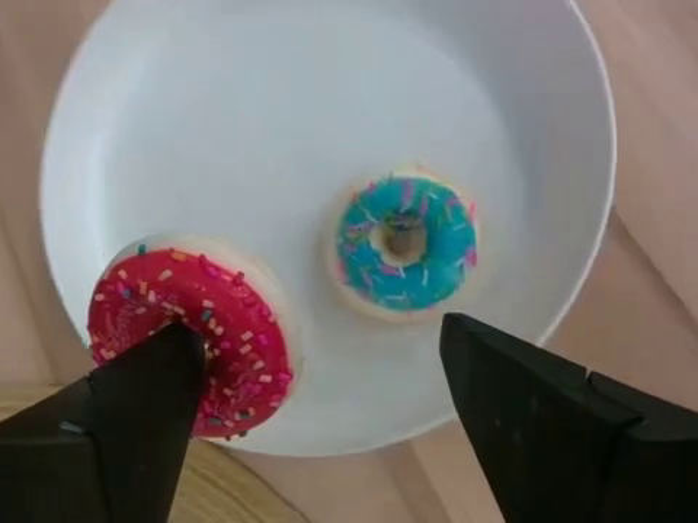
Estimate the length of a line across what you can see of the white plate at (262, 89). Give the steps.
True size ≈ 18.7 cm
Opposite edges: (42, 228), (604, 228)
Size in the image = 604 - 42 = 562 px
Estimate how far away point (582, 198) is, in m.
0.138
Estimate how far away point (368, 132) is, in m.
0.173
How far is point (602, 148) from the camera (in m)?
0.136
